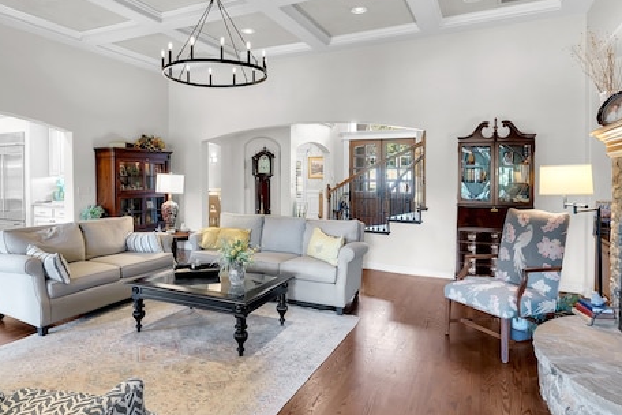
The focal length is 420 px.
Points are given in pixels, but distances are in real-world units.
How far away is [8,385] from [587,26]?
22.7 feet

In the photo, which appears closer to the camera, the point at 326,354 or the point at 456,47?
the point at 326,354

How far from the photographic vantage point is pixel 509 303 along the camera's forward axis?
3.57 metres

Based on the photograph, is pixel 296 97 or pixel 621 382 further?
pixel 296 97

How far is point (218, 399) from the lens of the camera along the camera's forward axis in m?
2.79

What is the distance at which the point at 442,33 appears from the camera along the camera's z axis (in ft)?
19.8

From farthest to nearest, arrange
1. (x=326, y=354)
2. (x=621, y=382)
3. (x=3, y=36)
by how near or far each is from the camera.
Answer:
(x=3, y=36) → (x=326, y=354) → (x=621, y=382)

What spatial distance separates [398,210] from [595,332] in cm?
618

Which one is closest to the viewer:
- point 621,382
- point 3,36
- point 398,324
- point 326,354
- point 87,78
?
point 621,382

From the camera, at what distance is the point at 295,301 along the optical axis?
4857 mm

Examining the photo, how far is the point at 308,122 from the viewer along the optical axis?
23.3 ft

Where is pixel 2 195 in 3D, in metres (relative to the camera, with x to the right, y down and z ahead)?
(-6.87, -0.26, 8.88)

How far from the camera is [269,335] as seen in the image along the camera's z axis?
3.93 m

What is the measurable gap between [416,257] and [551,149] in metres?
2.27

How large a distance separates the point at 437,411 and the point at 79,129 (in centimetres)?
621

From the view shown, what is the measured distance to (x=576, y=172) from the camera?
4089 millimetres

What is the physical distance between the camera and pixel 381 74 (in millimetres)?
6472

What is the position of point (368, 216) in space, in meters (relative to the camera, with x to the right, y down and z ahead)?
(1.40, 0.21, 10.67)

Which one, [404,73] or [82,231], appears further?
[404,73]

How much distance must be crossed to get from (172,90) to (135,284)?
5.26m

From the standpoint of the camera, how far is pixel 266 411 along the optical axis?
2683mm

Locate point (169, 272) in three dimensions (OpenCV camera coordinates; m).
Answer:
(-1.49, 0.68, 4.37)

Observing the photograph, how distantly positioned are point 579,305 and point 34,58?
6977 millimetres
